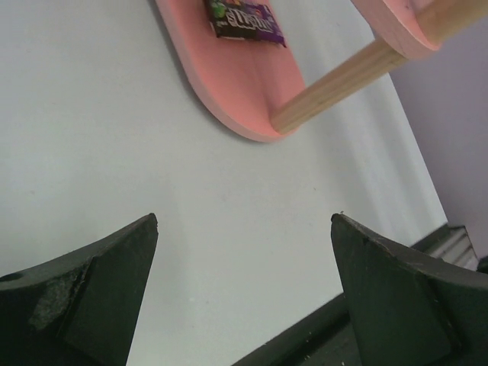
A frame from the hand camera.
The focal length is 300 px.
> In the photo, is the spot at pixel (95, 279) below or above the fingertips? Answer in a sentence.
The spot at pixel (95, 279) appears below the fingertips in the photo.
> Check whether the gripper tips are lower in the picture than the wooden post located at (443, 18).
Yes.
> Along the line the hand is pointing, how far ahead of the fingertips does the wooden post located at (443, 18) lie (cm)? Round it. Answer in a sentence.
Looking down the gripper's axis, the fingertips are behind the wooden post located at (443, 18) by 15 centimeters.
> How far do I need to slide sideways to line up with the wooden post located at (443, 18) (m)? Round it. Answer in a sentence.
The side-to-side move that centers the gripper on the wooden post located at (443, 18) is 0.14 meters to the right.
